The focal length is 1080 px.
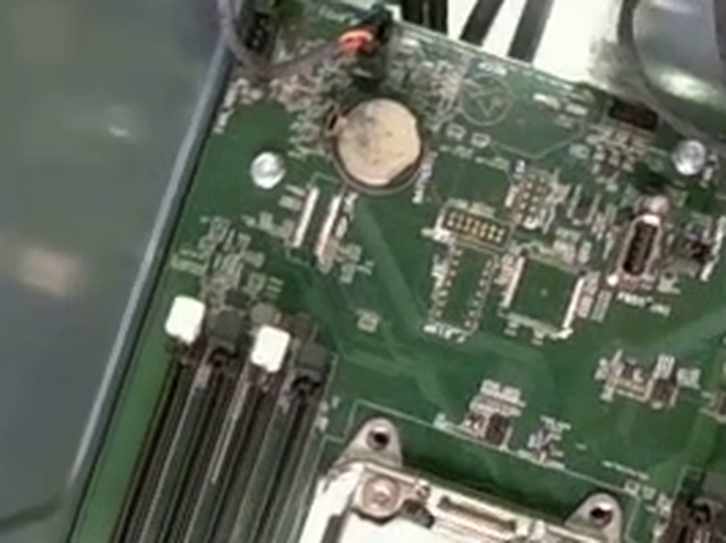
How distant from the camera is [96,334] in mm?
242

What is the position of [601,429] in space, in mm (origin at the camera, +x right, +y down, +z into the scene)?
(57, 38, 253)

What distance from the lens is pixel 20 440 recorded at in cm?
21.5

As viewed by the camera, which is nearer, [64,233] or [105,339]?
[64,233]

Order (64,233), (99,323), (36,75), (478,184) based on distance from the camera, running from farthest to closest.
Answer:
(478,184), (99,323), (64,233), (36,75)

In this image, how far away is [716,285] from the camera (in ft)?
0.837

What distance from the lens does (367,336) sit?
0.852 feet

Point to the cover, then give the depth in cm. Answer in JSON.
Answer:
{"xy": [468, 527], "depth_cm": 24.7}

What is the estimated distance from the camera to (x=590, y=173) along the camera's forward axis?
0.260m

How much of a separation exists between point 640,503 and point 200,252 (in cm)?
12.2

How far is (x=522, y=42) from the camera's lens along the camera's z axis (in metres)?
0.279

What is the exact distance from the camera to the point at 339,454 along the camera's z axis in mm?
257

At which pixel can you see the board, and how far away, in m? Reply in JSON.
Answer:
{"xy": [579, 298], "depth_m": 0.257}

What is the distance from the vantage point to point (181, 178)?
26.0 centimetres

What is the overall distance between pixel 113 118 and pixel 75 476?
9.0cm

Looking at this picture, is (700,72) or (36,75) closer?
(36,75)

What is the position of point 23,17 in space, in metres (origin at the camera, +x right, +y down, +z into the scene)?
(-0.049, -0.037, 0.164)

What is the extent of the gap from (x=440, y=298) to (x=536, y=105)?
2.04 inches
